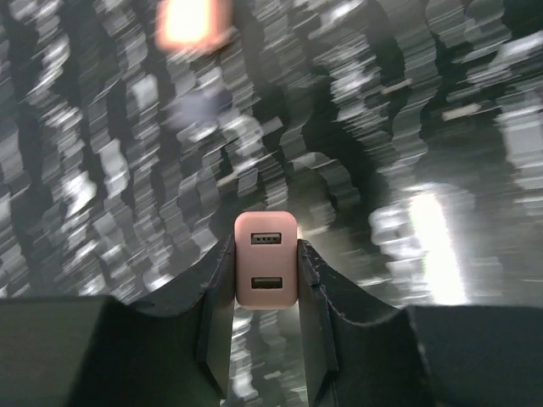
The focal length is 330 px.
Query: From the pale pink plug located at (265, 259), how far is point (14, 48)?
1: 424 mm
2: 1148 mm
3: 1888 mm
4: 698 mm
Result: 1
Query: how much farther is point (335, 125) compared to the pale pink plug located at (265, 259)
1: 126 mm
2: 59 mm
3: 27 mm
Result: 1
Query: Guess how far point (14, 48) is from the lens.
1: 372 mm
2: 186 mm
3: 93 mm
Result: 1
